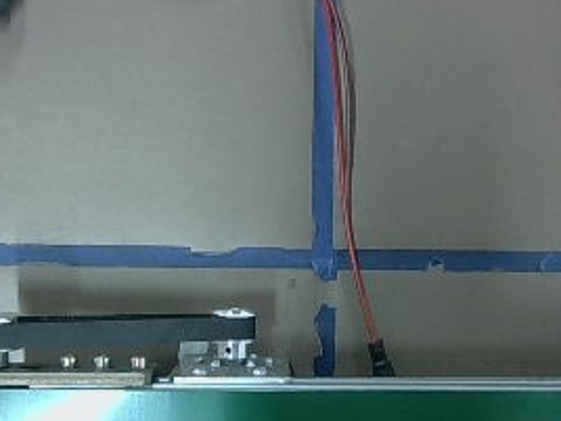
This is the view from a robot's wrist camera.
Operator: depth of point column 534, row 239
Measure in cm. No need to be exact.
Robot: about 46 cm
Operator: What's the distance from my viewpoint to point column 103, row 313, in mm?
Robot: about 456 mm
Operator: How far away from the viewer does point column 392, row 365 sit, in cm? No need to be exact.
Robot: about 46 cm
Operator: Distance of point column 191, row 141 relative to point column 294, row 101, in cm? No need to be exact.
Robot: about 5 cm
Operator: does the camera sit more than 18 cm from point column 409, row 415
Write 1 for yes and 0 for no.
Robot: 1
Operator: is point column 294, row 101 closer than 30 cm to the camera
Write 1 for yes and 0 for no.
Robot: 0
